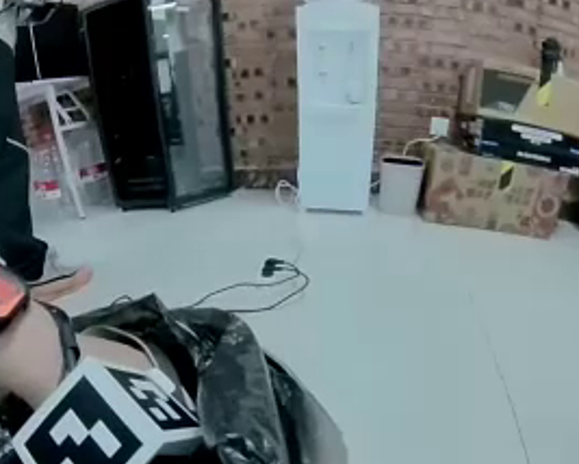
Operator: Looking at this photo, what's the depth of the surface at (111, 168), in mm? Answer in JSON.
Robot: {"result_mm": 1657}
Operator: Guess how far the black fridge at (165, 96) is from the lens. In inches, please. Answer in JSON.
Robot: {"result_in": 59.8}
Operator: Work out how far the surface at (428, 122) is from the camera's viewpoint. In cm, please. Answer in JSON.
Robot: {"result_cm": 165.2}
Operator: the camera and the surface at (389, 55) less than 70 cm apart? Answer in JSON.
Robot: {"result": false}
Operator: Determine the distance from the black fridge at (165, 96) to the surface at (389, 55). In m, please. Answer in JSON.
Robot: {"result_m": 1.066}
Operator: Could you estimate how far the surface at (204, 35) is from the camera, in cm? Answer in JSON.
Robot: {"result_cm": 155.7}
